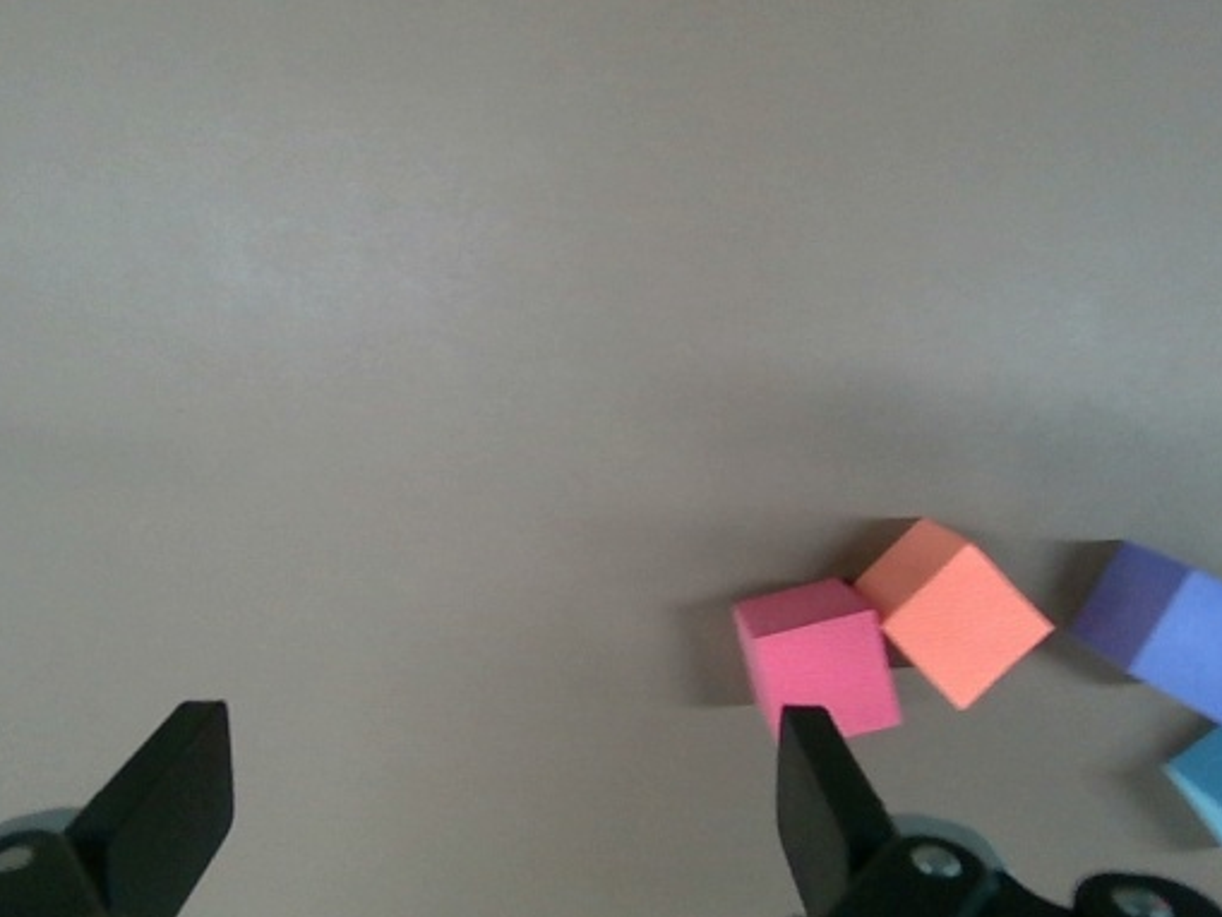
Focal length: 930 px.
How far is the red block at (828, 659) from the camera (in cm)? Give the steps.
Real span ≈ 6.7 cm
Endpoints: (751, 679), (884, 646)
Span in the image = √((884 - 751)² + (679 - 646)²) = 137 px
Distance from the camera = focal length · real span / span in the image = 930 · 6.7 / 137 = 45.5 cm
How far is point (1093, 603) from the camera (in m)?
0.505
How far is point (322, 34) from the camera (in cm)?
49.2
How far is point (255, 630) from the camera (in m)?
0.521
